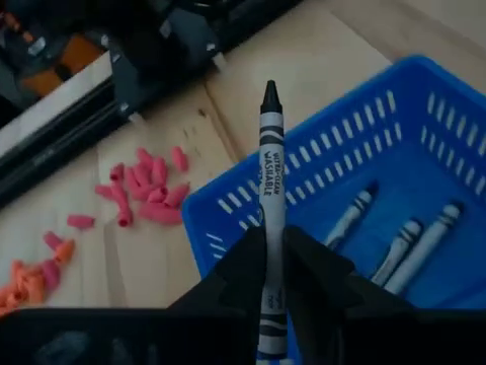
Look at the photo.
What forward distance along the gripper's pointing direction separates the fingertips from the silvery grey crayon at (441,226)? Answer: 0.055 meters
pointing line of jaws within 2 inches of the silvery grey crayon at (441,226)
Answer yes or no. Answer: no
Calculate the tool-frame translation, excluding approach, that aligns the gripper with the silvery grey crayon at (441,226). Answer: right 0.090 meters / down 0.022 meters
